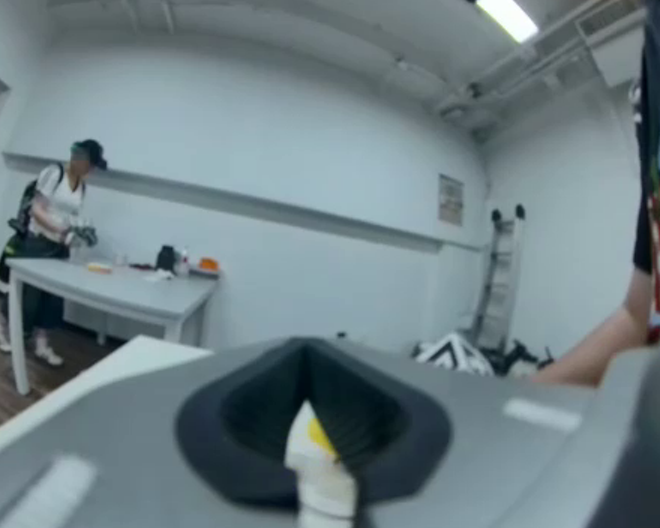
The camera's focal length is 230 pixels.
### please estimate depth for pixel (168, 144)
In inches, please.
55.7 in

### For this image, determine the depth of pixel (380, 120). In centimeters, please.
205.8 cm

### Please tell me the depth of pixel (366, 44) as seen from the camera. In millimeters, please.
1501 mm

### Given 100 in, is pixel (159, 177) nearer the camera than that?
yes

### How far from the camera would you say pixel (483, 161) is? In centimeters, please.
267.5 cm

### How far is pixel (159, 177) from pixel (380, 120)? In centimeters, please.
218.4 cm

